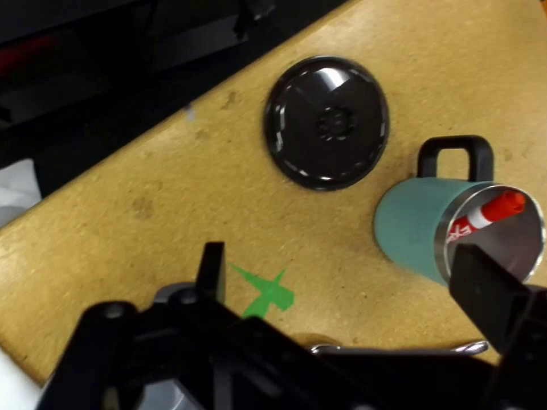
the surface at (125, 184) distance from the surface at (241, 44): 818 millimeters
straight-line distance the surface at (239, 50) to the surface at (54, 316): 883 millimeters
worktop (x, y): (127, 251)
